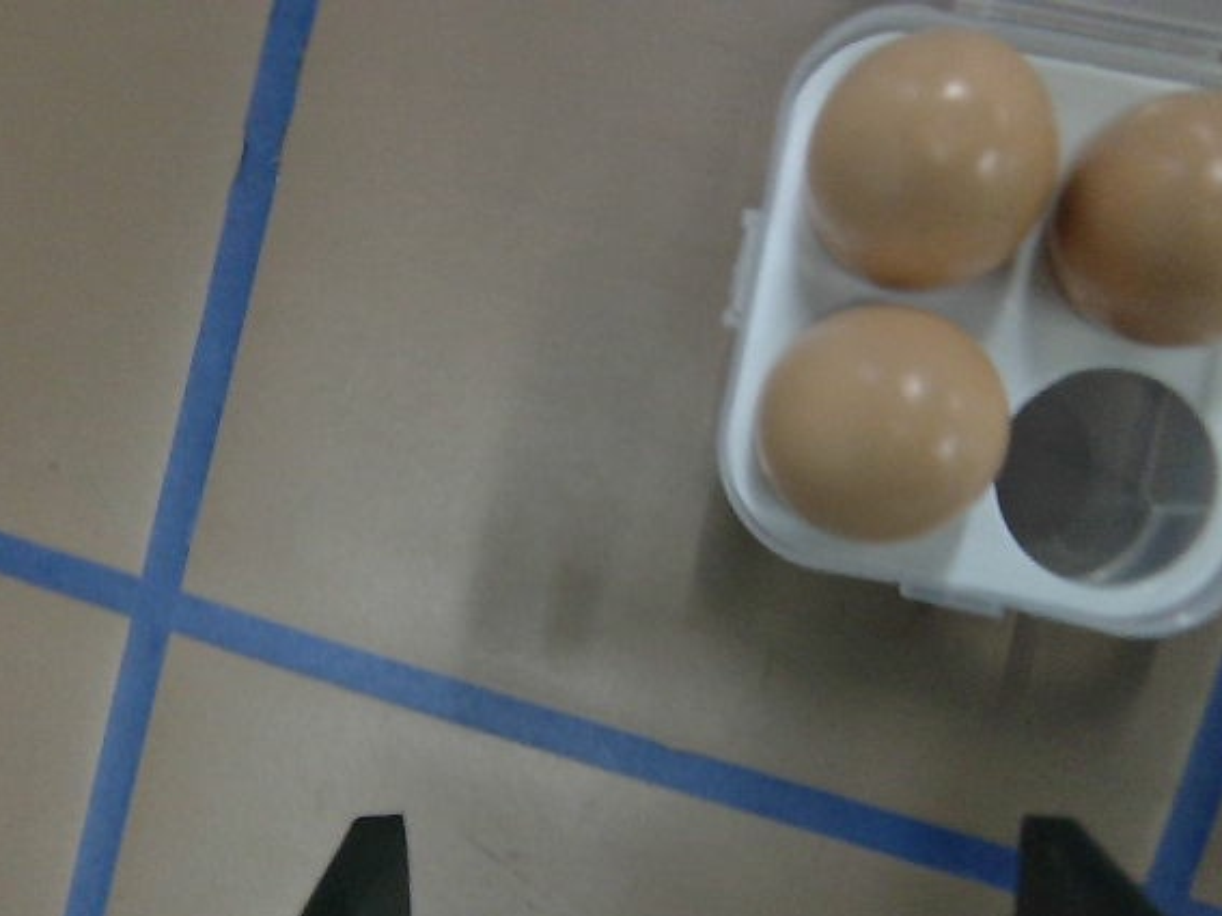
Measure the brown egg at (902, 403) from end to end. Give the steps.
Actual size ≈ 4.0 cm
Endpoints: (796, 510), (970, 336)
Size in pixels = sqrt((970 - 796)^2 + (510 - 336)^2) = 246 px
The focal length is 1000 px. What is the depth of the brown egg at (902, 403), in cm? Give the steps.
Distance = focal length * actual size / size in pixels = 1000 * 4.0 / 246 = 16.3 cm
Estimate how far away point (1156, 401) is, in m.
0.18
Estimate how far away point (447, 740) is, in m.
0.23
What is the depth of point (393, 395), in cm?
22.8
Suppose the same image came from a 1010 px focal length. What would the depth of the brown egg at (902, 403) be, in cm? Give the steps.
Distance = focal length * actual size / size in pixels = 1010 * 4.0 / 246 = 16.4 cm
